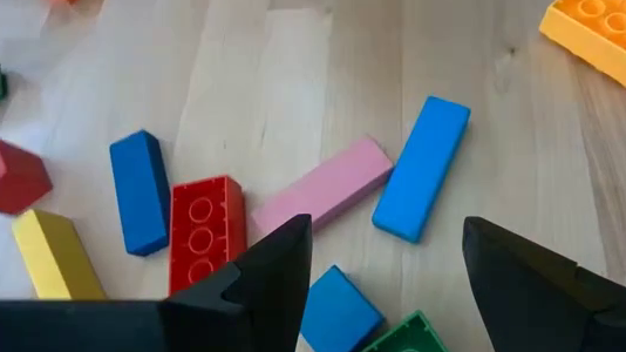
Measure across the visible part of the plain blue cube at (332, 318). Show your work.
Actual size ~ 3.0 cm
Edge pixels: (307, 342), (360, 292)
Apparent size = sqrt((360 - 307)**2 + (342 - 292)**2) = 73 px
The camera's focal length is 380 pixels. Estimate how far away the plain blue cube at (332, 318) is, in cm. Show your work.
Distance from the camera = focal length * actual size / apparent size = 380 * 3.0 / 73 = 15.6 cm
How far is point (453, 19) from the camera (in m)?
0.238
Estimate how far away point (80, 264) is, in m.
0.207
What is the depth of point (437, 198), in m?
0.198
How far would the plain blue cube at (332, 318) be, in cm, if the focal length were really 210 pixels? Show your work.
Distance from the camera = focal length * actual size / apparent size = 210 * 3.0 / 73 = 8.6 cm
